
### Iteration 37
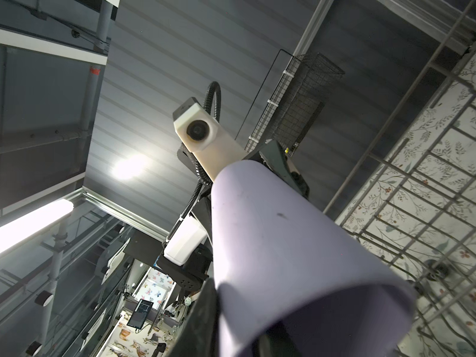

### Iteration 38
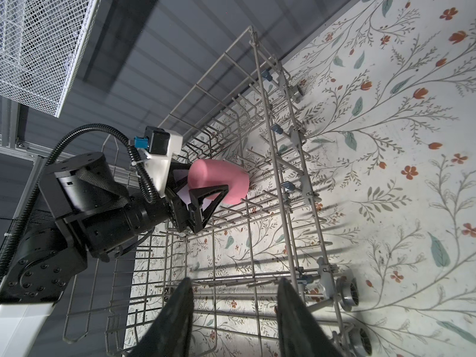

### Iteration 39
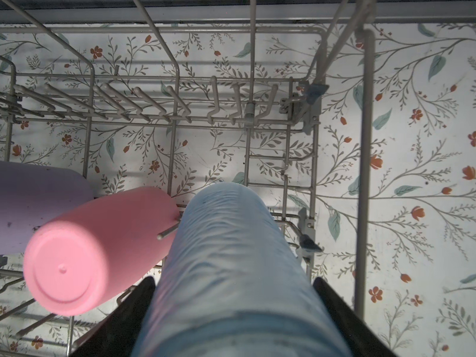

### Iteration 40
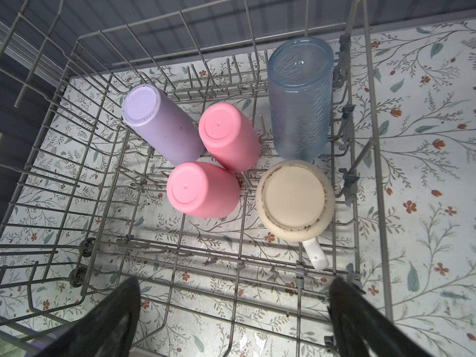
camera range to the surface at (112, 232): 43 centimeters
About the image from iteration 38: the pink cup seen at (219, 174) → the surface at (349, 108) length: 25 centimeters
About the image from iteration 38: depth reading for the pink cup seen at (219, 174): 35 centimeters
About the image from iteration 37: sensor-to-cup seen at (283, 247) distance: 8 centimeters
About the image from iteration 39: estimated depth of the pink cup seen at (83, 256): 12 centimeters
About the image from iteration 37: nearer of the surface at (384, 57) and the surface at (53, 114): the surface at (384, 57)
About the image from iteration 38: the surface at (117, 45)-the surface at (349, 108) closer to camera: the surface at (349, 108)
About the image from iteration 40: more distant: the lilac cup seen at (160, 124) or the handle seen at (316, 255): the lilac cup
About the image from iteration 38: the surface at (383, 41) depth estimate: 33 centimeters
